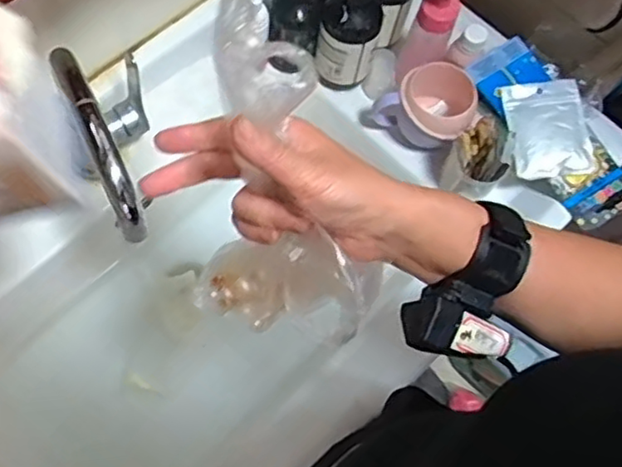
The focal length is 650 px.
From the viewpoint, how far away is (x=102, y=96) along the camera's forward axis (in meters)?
0.75

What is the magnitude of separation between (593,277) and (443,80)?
45.6 centimetres

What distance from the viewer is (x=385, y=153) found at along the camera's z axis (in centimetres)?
85.8

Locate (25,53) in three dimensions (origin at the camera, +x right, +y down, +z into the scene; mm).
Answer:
(-124, -78, 277)

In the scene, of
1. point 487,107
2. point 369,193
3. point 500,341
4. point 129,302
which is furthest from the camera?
point 129,302

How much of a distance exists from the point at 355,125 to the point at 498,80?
0.600ft

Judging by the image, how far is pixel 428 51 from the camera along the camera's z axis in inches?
35.23

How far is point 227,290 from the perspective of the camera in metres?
0.45

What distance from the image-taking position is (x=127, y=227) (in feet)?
1.76

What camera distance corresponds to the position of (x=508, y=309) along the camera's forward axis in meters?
0.43

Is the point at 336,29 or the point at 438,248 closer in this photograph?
the point at 438,248

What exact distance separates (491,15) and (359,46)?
0.993 ft

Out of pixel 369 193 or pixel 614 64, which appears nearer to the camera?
pixel 369 193

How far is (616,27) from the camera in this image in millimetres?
802

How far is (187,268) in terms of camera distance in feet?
2.85

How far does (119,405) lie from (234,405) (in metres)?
0.16

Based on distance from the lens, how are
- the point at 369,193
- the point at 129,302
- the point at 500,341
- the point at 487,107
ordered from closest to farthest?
the point at 369,193, the point at 500,341, the point at 487,107, the point at 129,302

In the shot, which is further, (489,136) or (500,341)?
(489,136)

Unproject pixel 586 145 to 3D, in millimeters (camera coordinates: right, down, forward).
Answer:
(324, -103, 791)

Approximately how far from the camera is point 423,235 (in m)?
0.40

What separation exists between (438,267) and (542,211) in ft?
1.47

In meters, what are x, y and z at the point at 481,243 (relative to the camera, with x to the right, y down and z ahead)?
(0.104, 0.006, 0.406)

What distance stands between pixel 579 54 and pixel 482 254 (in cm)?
56.8
